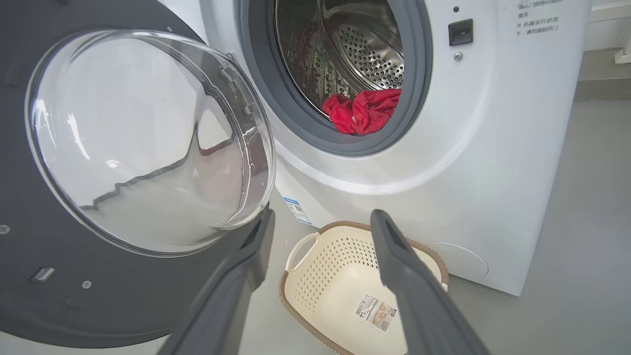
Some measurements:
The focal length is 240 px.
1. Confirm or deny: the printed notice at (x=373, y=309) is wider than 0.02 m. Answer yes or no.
Yes.
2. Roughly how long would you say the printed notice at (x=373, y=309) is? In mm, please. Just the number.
82
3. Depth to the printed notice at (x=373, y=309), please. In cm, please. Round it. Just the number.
54
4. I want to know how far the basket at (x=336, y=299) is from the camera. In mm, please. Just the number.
600
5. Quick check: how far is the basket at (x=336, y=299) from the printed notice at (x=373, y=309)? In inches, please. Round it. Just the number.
4
